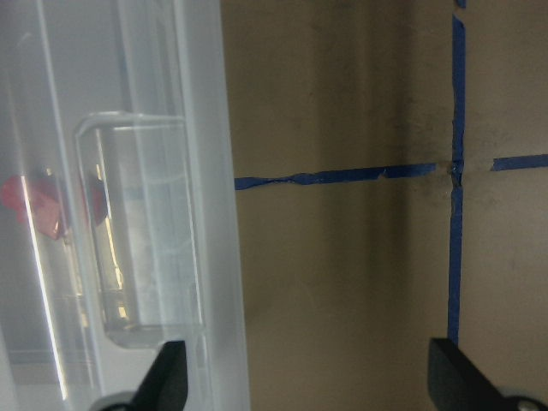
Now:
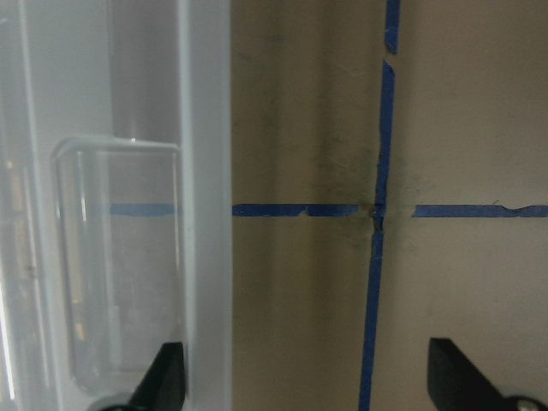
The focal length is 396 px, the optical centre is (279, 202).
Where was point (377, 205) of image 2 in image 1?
[454, 161]
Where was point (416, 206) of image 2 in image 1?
[494, 160]
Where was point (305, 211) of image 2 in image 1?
[383, 173]
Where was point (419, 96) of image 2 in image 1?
[492, 48]
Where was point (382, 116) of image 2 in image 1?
[455, 72]
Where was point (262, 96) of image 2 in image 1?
[335, 64]
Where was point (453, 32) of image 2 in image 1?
out of view
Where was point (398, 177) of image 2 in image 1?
[474, 132]
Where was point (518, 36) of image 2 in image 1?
out of view
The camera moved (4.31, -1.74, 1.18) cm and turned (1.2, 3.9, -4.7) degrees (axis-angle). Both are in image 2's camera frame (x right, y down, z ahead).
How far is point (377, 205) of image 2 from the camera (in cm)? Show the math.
Match in image 1: (454, 161)
Lens distortion: small
With the camera's turn undone = (454, 161) rotated by (-1.2, -3.9, 4.7) degrees = (425, 183)
Parallax in x = 425 - 377 = 48 px
Pixels from centre = 425 - 279 = 146 px
Depth = (focal length * move right - pixels from centre * move ahead) / parallax = (396 * 4.31 - 146 * 1.18) / 48 = (1706.76 - 172.28) / 48 = 1534.48 / 48 = 32.0 cm
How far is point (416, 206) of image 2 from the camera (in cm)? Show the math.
Match in image 1: (494, 160)
Lens distortion: small
With the camera's turn undone = (494, 160) rotated by (-1.2, -3.9, 4.7) degrees = (462, 186)
Parallax in x = 462 - 416 = 46 px
Pixels from centre = 462 - 279 = 183 px
Depth = (focal length * move right - pixels from centre * move ahead) / parallax = (396 * 4.31 - 183 * 1.18) / 46 = (1706.76 - 215.94) / 46 = 1490.82 / 46 = 32.4 cm
